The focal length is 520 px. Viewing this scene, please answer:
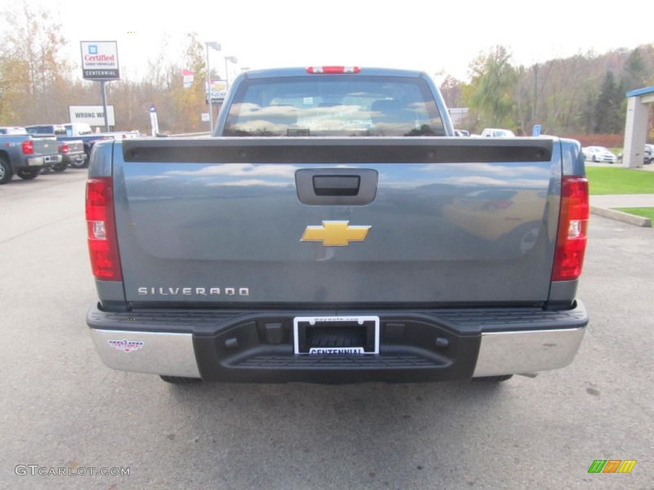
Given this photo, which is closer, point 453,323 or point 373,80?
point 453,323

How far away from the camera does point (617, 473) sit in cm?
255

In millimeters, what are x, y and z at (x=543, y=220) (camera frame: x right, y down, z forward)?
(987, -112, 2352)

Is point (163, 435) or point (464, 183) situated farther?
point (163, 435)

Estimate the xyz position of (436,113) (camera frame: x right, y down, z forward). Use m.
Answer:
(0.88, -1.06, 4.16)

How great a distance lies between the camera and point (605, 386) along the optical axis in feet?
11.4

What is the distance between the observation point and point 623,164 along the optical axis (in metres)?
23.5

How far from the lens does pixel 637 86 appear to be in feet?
224

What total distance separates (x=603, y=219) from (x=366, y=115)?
7647 millimetres

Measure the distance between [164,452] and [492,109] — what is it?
6995cm

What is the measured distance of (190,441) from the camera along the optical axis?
284 centimetres

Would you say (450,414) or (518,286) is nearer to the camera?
(518,286)

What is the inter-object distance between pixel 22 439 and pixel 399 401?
7.17 feet

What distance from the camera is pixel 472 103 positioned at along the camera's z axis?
225 ft

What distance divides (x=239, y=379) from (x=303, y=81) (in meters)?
2.64

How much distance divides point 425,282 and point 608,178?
60.3 feet

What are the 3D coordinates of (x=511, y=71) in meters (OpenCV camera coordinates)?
(23.31, -21.94, 65.12)

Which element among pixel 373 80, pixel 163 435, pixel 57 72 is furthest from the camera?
pixel 57 72

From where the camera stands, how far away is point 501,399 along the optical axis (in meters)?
3.30

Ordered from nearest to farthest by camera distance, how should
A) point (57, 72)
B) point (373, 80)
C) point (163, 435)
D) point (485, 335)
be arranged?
point (485, 335) → point (163, 435) → point (373, 80) → point (57, 72)

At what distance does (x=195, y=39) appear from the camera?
61.4m

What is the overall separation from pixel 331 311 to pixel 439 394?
1.35 meters

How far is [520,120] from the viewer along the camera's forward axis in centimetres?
6838
